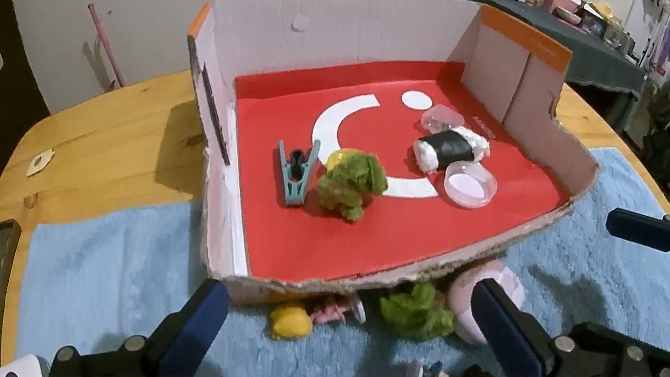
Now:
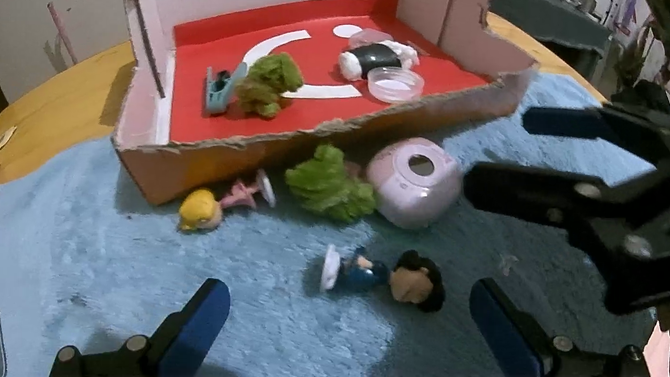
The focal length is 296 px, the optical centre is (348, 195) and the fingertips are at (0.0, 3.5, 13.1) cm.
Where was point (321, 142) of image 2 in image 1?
[419, 284]
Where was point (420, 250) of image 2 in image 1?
[483, 364]
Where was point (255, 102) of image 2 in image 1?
[340, 205]
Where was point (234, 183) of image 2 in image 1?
[327, 303]
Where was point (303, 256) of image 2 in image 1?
[386, 367]
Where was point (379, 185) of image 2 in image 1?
[459, 312]
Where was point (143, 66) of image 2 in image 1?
[211, 143]
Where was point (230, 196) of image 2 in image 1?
[323, 315]
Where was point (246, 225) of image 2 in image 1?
[334, 335]
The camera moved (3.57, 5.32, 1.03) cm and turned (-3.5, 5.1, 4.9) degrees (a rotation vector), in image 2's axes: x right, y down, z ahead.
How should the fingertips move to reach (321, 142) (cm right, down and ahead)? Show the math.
In image 1: (419, 284)
Lens distortion: small
Without the rotation = (419, 284) rotated by (3.5, -5.1, -4.9) degrees = (397, 258)
Disparity in y = 258 - 142 = 116 px
Pixels from centre = 258 - 195 = 63 px
Depth = (focal length * move down - pixels from centre * move ahead) / disparity = (296 * 5.32 - 63 * 1.03) / 116 = (1574.72 - 64.89) / 116 = 1509.83 / 116 = 13.0 cm
Right of the camera = (x - centre x) * depth / focal length = (321 - 348) * 13.0 / 296 = -1.2 cm
Down from the camera = (y - centre y) * depth / focal length = (142 - 195) * 13.0 / 296 = -2.3 cm
Offset = (right, down, depth) - fingertips = (-1.2, -2.3, 13.0) - (0.0, 3.5, 13.1) = (-1.2, -5.8, -0.1) cm
Between the fingers? no
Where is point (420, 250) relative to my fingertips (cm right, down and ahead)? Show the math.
In image 1: (483, 364)
Lens distortion: too large to triangulate
Depth ≈ 13.8 cm
Right of the camera ≈ 3.5 cm
Down from the camera ≈ 2.7 cm
Offset = (right, down, depth) - fingertips = (3.5, 2.7, 13.8) - (0.0, 3.5, 13.1) = (3.5, -0.8, 0.7) cm
Between the fingers? maybe
